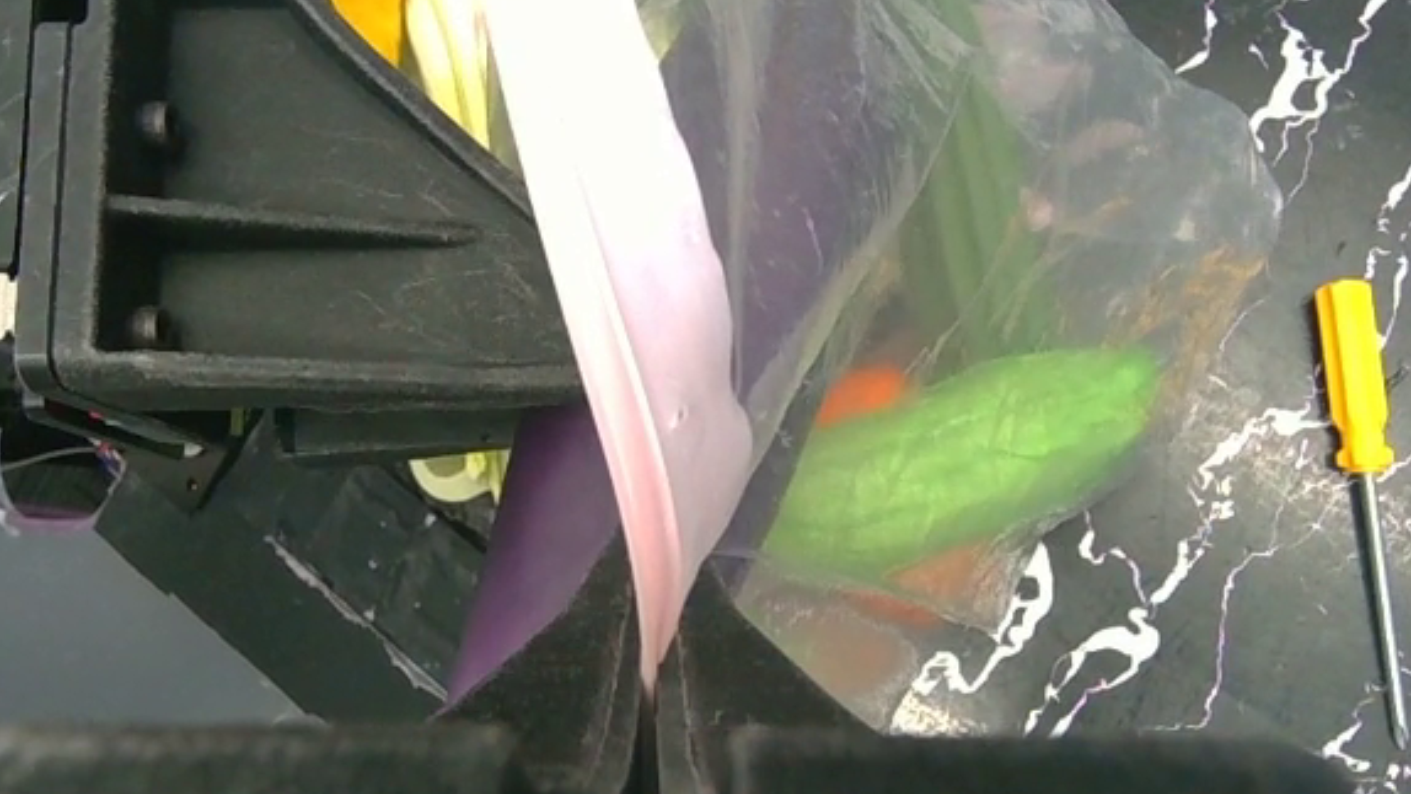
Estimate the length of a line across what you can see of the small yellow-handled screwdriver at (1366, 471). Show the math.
True size ≈ 16.4 cm
Edges: (1342, 280), (1402, 746)
Apparent size = sqrt((1402 - 1342)^2 + (746 - 280)^2) = 470 px
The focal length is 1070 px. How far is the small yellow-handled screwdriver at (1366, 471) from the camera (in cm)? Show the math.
Depth = focal length * true size / apparent size = 1070 * 16.4 / 470 = 37.3 cm
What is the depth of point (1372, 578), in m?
0.376
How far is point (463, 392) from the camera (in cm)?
14.8
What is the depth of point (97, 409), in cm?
14.6
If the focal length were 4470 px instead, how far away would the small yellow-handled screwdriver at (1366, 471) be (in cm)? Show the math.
Depth = focal length * true size / apparent size = 4470 * 16.4 / 470 = 156.0 cm
